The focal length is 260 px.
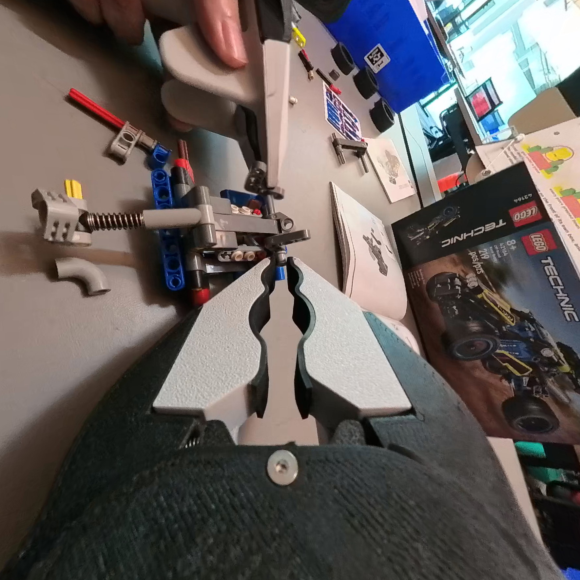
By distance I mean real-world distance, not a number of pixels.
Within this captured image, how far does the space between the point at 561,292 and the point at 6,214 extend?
37.7cm

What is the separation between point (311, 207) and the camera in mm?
243

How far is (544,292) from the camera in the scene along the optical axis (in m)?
0.249

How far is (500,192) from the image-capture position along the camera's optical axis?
0.899 ft

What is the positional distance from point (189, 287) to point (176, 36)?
0.114m

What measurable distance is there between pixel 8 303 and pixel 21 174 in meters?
0.053

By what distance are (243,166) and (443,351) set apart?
286mm

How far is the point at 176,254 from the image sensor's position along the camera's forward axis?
0.120m

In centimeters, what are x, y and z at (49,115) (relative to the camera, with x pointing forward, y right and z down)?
(11.4, -11.0, -8.0)

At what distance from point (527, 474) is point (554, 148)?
6.616 feet

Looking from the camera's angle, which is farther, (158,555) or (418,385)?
(418,385)

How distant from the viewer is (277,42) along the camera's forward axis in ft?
0.396

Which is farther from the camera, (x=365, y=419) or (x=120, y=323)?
(x=120, y=323)

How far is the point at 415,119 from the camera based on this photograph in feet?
2.362

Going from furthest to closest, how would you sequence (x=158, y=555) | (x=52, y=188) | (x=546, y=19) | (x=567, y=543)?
(x=546, y=19) > (x=567, y=543) > (x=52, y=188) > (x=158, y=555)

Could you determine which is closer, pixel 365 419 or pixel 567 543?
pixel 365 419

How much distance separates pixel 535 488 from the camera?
156.5cm

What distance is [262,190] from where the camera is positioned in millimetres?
142

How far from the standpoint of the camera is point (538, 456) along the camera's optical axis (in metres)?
1.328

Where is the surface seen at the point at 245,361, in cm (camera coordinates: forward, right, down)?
(7.5, -1.3, 2.0)

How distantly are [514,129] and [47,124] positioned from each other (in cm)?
228.0

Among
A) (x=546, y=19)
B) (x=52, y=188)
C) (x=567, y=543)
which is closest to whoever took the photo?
(x=52, y=188)

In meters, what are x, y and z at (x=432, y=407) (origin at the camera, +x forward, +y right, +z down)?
(0.066, 0.034, 0.028)
